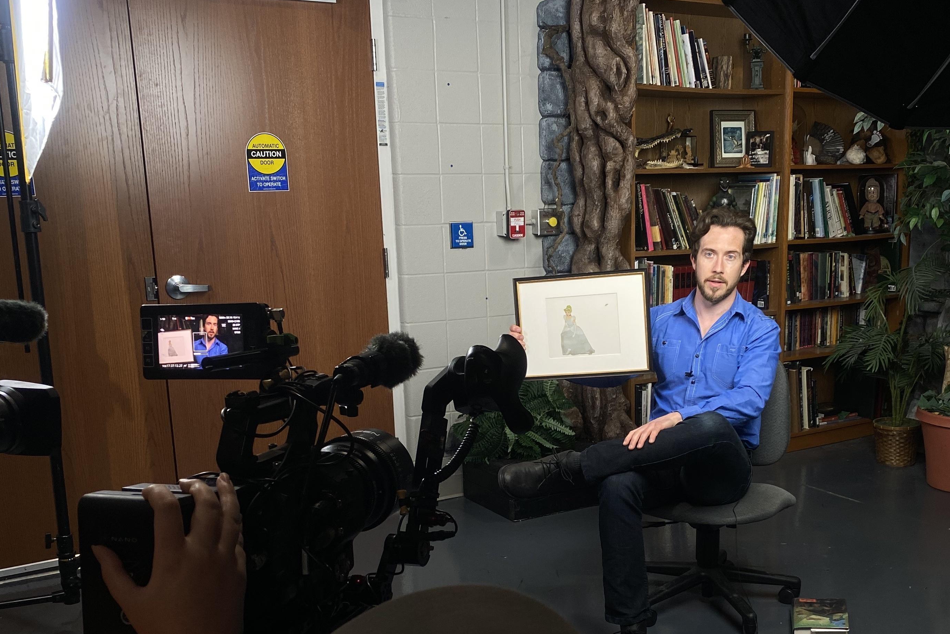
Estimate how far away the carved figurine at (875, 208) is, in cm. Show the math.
Opposite edges: (868, 178), (878, 232)
True size ≈ 30.8 cm
Apparent size = √((878 - 868)² + (232 - 178)²) = 55 px
Focal length ≈ 950 px
Distance from the camera = focal length · true size / apparent size = 950 · 30.8 / 55 = 532.0 cm
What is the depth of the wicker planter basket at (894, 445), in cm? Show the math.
Opposite edges: (890, 419), (890, 466)
True size ≈ 24.1 cm
Apparent size = 466 - 419 = 47 px
Distance from the camera = focal length · true size / apparent size = 950 · 24.1 / 47 = 487.1 cm
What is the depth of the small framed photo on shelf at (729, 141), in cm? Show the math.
Opposite edges: (732, 110), (732, 166)
True size ≈ 28.8 cm
Apparent size = 166 - 110 = 56 px
Distance from the camera = focal length · true size / apparent size = 950 · 28.8 / 56 = 488.6 cm
